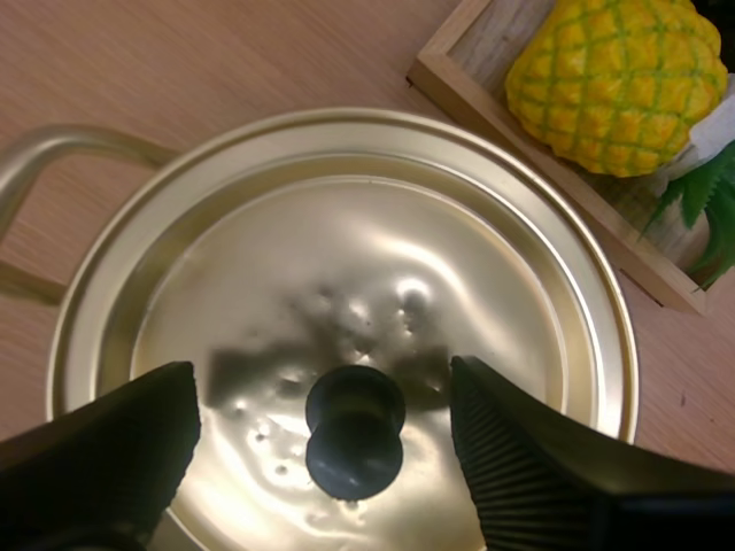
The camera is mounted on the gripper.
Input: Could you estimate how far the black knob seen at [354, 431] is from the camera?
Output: roughly 10.0cm
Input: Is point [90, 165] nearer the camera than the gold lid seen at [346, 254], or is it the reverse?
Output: the gold lid seen at [346, 254]
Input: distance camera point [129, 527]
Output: roughly 8.7cm
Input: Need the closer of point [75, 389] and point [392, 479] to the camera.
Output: point [392, 479]
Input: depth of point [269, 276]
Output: roughly 13.0cm
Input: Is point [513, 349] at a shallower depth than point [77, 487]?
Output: nope
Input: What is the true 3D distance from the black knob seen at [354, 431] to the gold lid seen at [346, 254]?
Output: roughly 5.1cm
